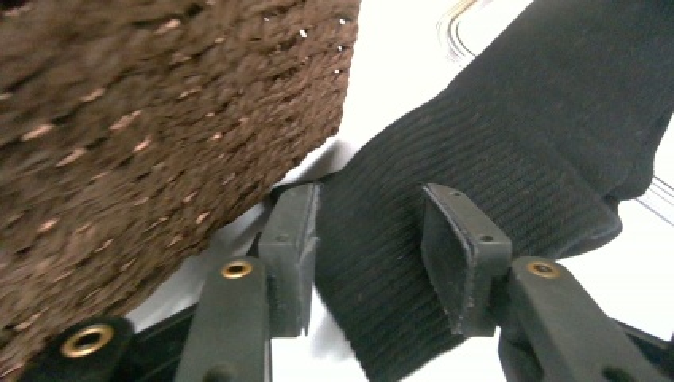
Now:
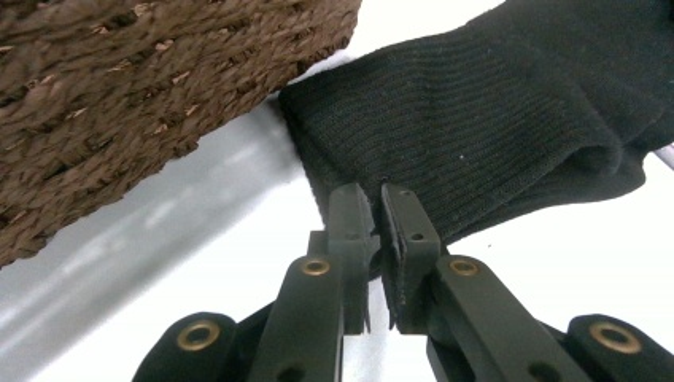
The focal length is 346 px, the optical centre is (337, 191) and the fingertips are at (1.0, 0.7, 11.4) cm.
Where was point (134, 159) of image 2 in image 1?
[154, 269]
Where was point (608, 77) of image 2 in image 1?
[582, 133]
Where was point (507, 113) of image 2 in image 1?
[507, 180]
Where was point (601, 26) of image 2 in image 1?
[575, 73]
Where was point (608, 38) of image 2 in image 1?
[581, 87]
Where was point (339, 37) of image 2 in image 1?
[329, 128]
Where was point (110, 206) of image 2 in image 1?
[136, 308]
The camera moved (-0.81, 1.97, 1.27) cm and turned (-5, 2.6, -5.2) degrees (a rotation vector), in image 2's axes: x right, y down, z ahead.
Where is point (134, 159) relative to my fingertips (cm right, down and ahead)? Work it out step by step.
Match in image 1: (154, 269)
Lens distortion: small
Without the rotation = (154, 269) rotated by (5, -2.6, 5.2) degrees = (131, 222)
Parallax in y = 222 - 159 = 63 px
Pixels from centre = 222 - 191 = 31 px
Depth = (focal length * move down - pixels from centre * move ahead) / parallax = (346 * 1.97 - 31 * 1.27) / 63 = (681.62 - 39.37) / 63 = 642.25 / 63 = 10.2 cm
Right of the camera = (x - centre x) * depth / focal length = (134 - 337) * 10.2 / 346 = -6.0 cm
Down from the camera = (y - centre y) * depth / focal length = (159 - 191) * 10.2 / 346 = -0.9 cm
From the fingertips = (right, down, depth) - fingertips = (-6.0, -0.9, 10.2) - (1.0, 0.7, 11.4) = (-7.0, -1.6, -1.2) cm
Between the fingers? no
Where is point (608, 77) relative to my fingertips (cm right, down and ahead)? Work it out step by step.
Match in image 1: (582, 133)
Lens distortion: small
Without the rotation = (582, 133) rotated by (5, -2.6, 5.2) degrees = (568, 125)
Parallax in y = 125 - 77 = 48 px
Pixels from centre = 125 - 191 = -66 px
Depth = (focal length * move down - pixels from centre * move ahead) / parallax = (346 * 1.97 - (-66) * 1.27) / 48 = (681.62 - (-83.82)) / 48 = 765.44 / 48 = 15.9 cm
Right of the camera ≈ 12.6 cm
Down from the camera ≈ -5.3 cm
From the fingertips = (right, down, depth) - fingertips = (12.6, -5.3, 15.9) - (1.0, 0.7, 11.4) = (11.6, -6.0, 4.5) cm
Between the fingers? no
